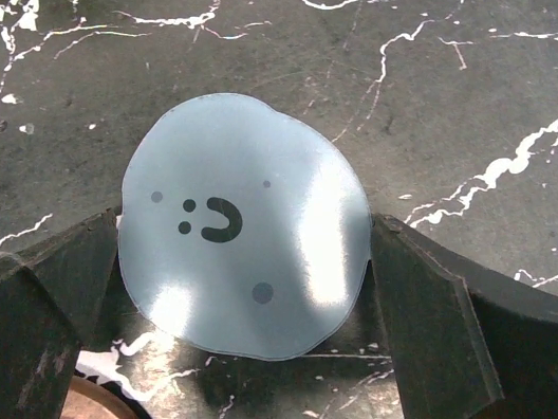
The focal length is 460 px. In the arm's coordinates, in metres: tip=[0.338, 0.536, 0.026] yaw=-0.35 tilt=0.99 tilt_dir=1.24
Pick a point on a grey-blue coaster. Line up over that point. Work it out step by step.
Grey-blue coaster: pixel (243, 229)
Where the gripper would land: (240, 223)
Error right in the image ~ 0.001 m
Error up in the image ~ -0.002 m
Image right, in the arm's axes = (cos(yaw), sin(yaw)) = (cos(-0.35), sin(-0.35)) = (0.939, -0.343)
Image up, in the arm's axes = (-sin(yaw), cos(yaw)) = (0.343, 0.939)
Move = error right * image right + error up * image up = 0.001 * (0.939, -0.343) + (-0.002) * (0.343, 0.939) = (0.000, -0.002) m
Goal = tip + move = (0.338, 0.536) + (0.000, -0.002) = (0.338, 0.534) m
Distance to move = sqrt(0.000**2 + (-0.002)**2) = 0.002 m
Lined up before the move (within 0.02 m)? 0.002 < 0.02, so yes
